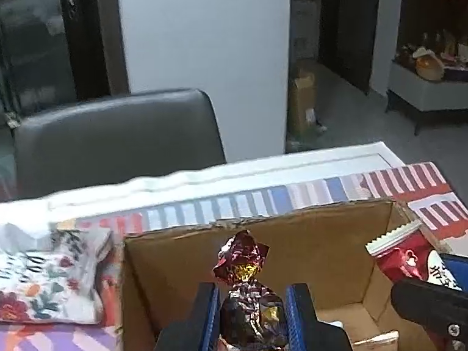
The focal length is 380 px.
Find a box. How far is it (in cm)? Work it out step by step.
Pixel: (302, 119)
Endpoints: (302, 63), (302, 135)
Size in pixels = 135 - 63 = 72 px
Actual size: about 30.6 cm
Depth = focal length * actual size / size in pixels = 380 * 30.6 / 72 = 161.5 cm
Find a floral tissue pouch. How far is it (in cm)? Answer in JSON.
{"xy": [18, 276], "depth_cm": 35.0}
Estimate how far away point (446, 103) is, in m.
2.145
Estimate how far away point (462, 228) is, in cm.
49.2
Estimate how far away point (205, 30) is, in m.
1.197
